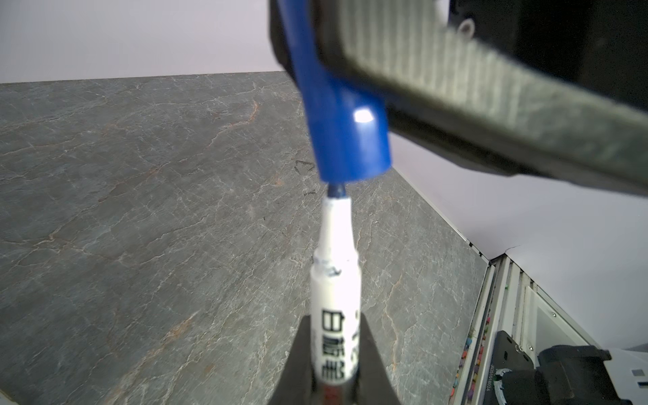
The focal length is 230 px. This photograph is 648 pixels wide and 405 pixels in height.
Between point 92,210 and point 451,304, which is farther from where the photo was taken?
point 451,304

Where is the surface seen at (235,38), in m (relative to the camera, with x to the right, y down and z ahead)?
(-0.202, -0.325, 0.493)

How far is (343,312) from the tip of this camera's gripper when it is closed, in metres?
0.04

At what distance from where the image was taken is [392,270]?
0.40m

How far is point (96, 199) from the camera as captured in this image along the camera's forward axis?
278 millimetres

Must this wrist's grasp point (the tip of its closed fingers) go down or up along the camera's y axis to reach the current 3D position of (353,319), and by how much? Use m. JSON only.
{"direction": "up", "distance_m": 0.022}

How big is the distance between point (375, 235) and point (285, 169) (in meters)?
0.21

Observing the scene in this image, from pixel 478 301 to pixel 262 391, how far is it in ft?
1.43

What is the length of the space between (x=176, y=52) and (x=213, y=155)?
21.8cm

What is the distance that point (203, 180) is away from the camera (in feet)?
1.15

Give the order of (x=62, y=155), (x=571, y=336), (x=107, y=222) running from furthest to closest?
(x=571, y=336) → (x=62, y=155) → (x=107, y=222)

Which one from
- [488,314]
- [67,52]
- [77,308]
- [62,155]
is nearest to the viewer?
[77,308]

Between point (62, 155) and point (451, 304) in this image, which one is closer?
point (62, 155)

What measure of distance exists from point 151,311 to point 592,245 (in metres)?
0.77

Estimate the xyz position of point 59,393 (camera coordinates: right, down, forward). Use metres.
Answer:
(-0.223, 0.150, 0.189)

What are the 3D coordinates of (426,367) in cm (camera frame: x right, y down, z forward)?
(14.1, 22.6, 32.7)

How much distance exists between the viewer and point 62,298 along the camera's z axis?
220mm

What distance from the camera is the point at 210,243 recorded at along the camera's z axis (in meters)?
0.30

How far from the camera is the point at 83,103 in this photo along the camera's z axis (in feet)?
1.12

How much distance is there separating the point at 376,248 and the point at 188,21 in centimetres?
51.6

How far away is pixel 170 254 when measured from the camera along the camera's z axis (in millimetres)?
277

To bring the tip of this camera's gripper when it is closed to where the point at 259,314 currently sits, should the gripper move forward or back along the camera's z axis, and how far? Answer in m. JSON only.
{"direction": "forward", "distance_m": 0.186}

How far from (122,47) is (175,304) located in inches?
15.84

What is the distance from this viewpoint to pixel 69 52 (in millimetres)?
338

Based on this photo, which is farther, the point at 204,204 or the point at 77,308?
the point at 204,204

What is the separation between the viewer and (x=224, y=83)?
505mm

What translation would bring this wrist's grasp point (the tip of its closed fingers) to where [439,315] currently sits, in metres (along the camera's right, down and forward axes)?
(0.190, 0.133, 0.294)
